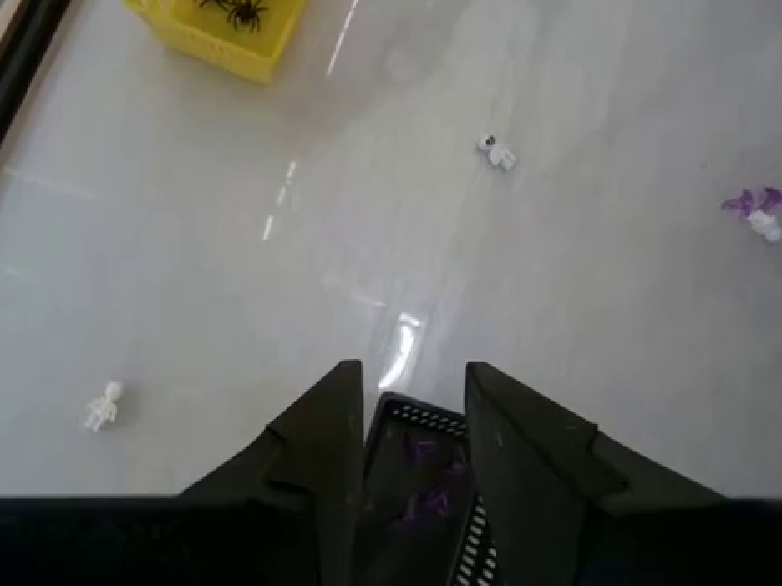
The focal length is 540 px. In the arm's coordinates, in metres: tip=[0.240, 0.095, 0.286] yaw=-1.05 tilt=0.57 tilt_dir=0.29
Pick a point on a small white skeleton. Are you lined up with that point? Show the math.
Small white skeleton: pixel (104, 404)
Where the gripper would land: (327, 399)
Error right in the image ~ -0.149 m
Error up in the image ~ -0.004 m
Image right, in the arm's axes = (cos(yaw), sin(yaw)) = (cos(-1.05), sin(-1.05)) = (0.498, -0.867)
Image up, in the arm's axes = (-sin(yaw), cos(yaw)) = (0.867, 0.498)
Move = error right * image right + error up * image up = -0.149 * (0.498, -0.867) + (-0.004) * (0.867, 0.498) = (-0.078, 0.127) m
New position = tip + move = (0.240, 0.095) + (-0.078, 0.127) = (0.162, 0.222) m
Distance to move = sqrt((-0.078)**2 + 0.127**2) = 0.149 m
Lined up (within 0.02 m)? 0.149 >= 0.02, so no
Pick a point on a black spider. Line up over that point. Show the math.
Black spider: pixel (246, 10)
Where the gripper would land: (327, 399)
Error right in the image ~ -0.068 m
Error up in the image ~ 0.301 m
Image right, in the arm's axes = (cos(yaw), sin(yaw)) = (cos(-1.05), sin(-1.05)) = (0.498, -0.867)
Image up, in the arm's axes = (-sin(yaw), cos(yaw)) = (0.867, 0.498)
Move = error right * image right + error up * image up = -0.068 * (0.498, -0.867) + 0.301 * (0.867, 0.498) = (0.227, 0.209) m
New position = tip + move = (0.240, 0.095) + (0.227, 0.209) = (0.467, 0.304) m
Distance to move = sqrt(0.227**2 + 0.209**2) = 0.309 m
Lined up before moving (within 0.02 m)? 0.309 >= 0.02, so no
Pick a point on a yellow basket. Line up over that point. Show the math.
Yellow basket: pixel (189, 37)
Where the gripper would land: (327, 399)
Error right in the image ~ -0.101 m
Error up in the image ~ 0.244 m
Image right, in the arm's axes = (cos(yaw), sin(yaw)) = (cos(-1.05), sin(-1.05)) = (0.498, -0.867)
Image up, in the arm's axes = (-sin(yaw), cos(yaw)) = (0.867, 0.498)
Move = error right * image right + error up * image up = -0.101 * (0.498, -0.867) + 0.244 * (0.867, 0.498) = (0.161, 0.209) m
New position = tip + move = (0.240, 0.095) + (0.161, 0.209) = (0.401, 0.304) m
Distance to move = sqrt(0.161**2 + 0.209**2) = 0.264 m
Lined up before moving (within 0.02 m)? 0.264 >= 0.02, so no
